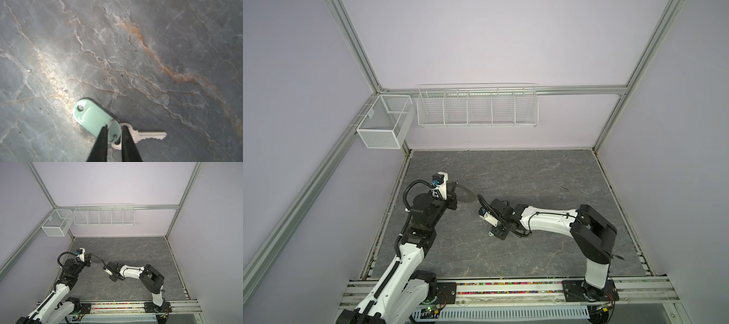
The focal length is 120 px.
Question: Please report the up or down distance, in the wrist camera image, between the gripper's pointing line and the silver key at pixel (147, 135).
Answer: 0.018 m down

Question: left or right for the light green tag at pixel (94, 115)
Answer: left

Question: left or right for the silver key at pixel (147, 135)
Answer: right

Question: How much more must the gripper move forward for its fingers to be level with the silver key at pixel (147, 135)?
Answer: 0.010 m

